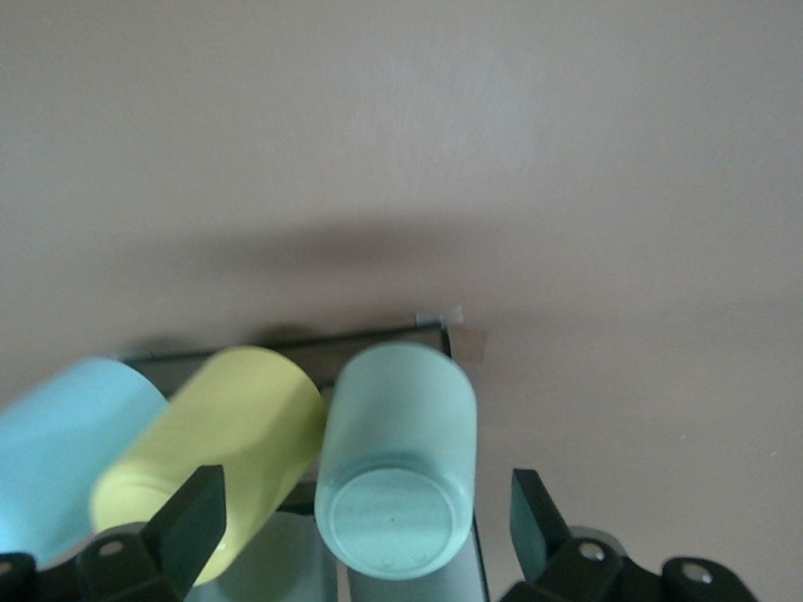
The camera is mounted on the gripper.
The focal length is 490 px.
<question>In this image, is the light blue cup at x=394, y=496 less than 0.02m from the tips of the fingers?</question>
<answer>yes</answer>
